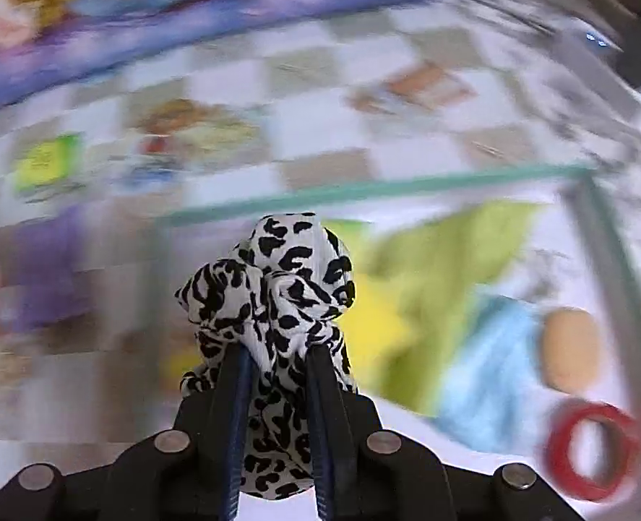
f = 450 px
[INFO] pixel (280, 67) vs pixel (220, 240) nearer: pixel (220, 240)
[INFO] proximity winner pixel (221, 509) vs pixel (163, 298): pixel (221, 509)
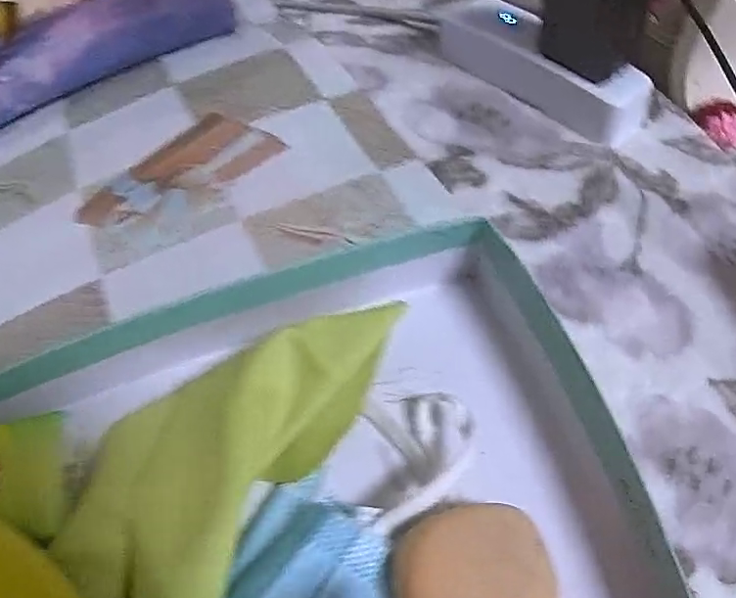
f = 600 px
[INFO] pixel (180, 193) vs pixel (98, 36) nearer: pixel (180, 193)
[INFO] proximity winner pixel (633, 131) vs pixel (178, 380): pixel (178, 380)
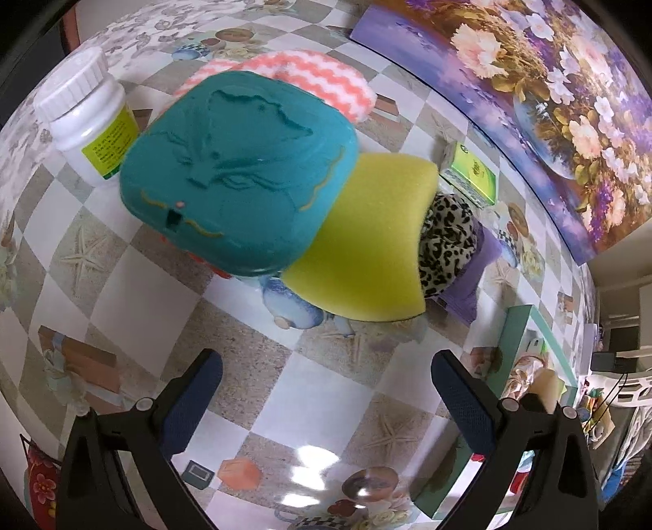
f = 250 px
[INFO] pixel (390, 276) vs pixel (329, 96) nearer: pixel (390, 276)
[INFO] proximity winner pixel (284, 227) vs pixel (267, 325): pixel (284, 227)
